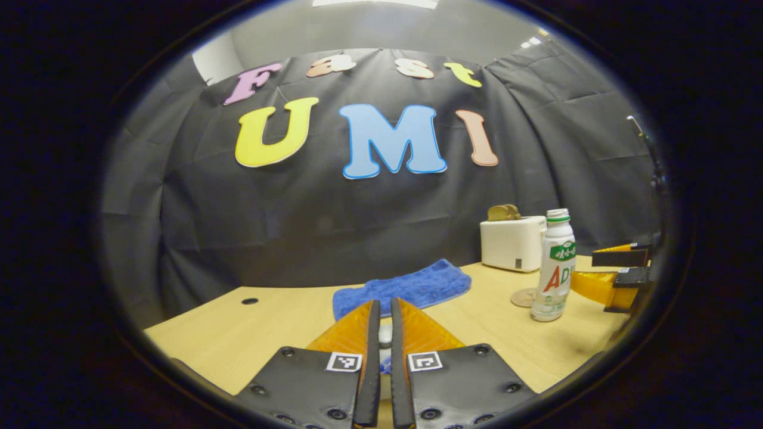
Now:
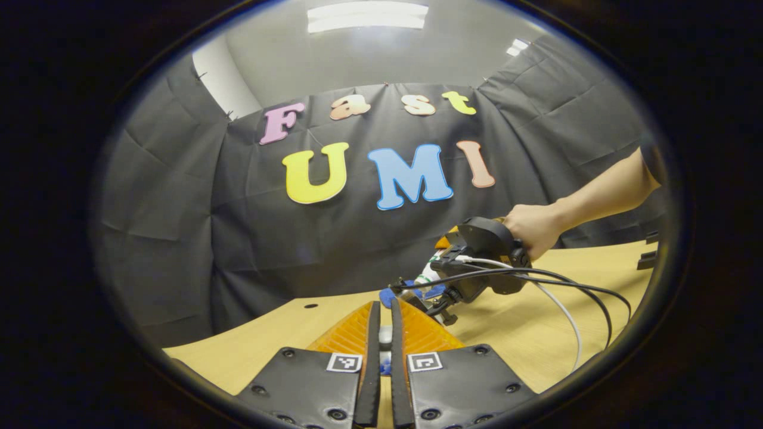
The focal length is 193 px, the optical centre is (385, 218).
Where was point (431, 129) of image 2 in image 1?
[426, 92]
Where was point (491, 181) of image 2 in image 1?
[494, 160]
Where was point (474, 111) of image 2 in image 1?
[480, 84]
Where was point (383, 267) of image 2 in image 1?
[347, 256]
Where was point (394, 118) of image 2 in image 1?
[383, 78]
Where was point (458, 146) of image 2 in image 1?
[458, 114]
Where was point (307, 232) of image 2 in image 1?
[252, 204]
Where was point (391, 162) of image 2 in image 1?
[370, 121]
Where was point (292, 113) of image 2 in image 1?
[266, 73]
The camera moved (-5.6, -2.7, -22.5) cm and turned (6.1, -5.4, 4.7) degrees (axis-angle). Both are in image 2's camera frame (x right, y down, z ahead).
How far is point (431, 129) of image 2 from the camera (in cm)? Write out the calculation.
In image 1: (426, 92)
Lens distortion: too large to triangulate
Depth by eye ≈ 95.3 cm
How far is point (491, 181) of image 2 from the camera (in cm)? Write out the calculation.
In image 1: (494, 160)
Lens distortion: too large to triangulate
Depth by eye ≈ 91.5 cm
